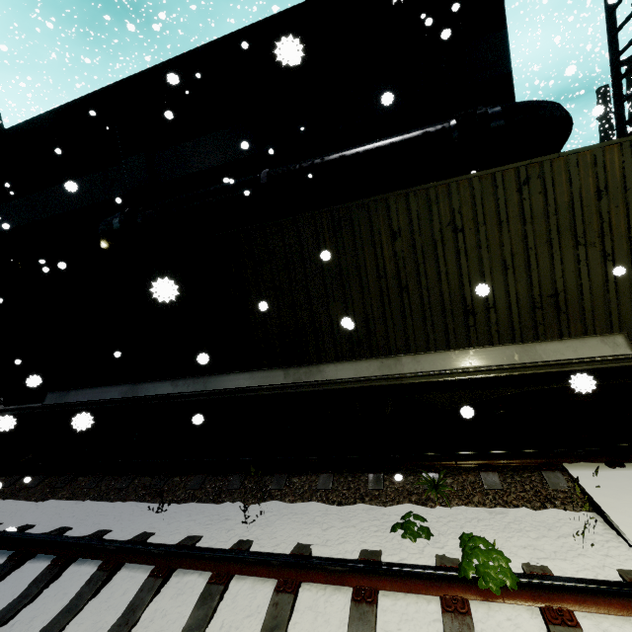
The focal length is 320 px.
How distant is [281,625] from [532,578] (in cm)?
218

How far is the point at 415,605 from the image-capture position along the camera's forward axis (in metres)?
2.80

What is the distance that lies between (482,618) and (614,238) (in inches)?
175

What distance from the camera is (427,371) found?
14.9ft

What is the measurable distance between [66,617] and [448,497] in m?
4.46

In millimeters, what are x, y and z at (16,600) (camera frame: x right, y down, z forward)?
(-3353, 3187, 3535)

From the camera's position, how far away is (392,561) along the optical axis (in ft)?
10.8

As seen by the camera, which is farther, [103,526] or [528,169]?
[103,526]

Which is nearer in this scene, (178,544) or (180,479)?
(178,544)

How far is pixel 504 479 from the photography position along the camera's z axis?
14.1 feet

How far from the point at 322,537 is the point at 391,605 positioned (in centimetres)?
111

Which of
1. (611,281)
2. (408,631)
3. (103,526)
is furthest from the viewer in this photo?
(103,526)

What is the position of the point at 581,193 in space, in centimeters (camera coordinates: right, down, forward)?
(337, -156, 401)

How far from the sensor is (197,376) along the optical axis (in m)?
5.71

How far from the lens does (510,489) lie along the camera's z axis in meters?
4.12

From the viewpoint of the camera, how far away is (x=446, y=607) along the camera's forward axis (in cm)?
265

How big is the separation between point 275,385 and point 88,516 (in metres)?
3.62

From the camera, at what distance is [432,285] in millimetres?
4605

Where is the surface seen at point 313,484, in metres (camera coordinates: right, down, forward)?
(-0.04, 2.62, 4.91)

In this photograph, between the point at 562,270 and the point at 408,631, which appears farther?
the point at 562,270

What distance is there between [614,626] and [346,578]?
2092mm

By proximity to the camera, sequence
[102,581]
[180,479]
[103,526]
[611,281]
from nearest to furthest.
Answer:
[102,581] → [611,281] → [103,526] → [180,479]

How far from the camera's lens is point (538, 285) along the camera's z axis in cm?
423
